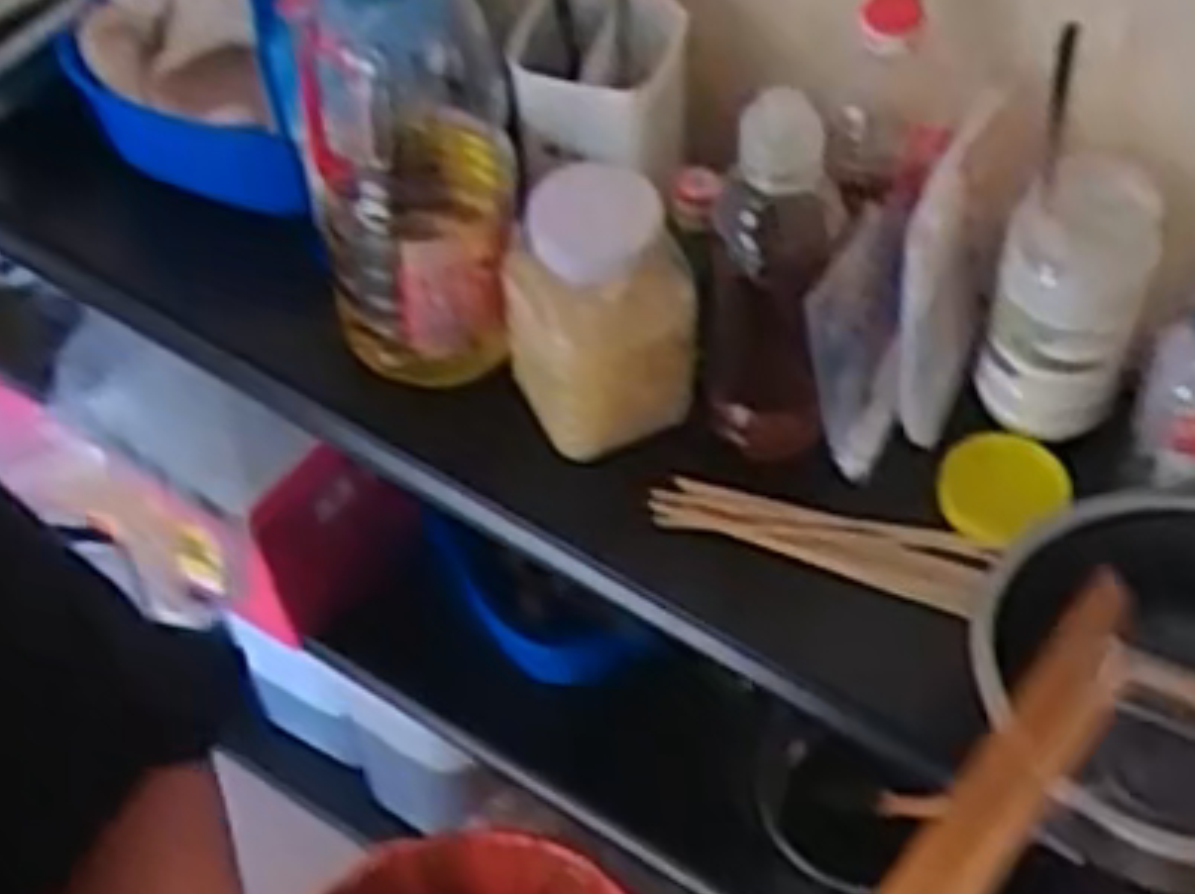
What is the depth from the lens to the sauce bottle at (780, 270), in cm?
91.6
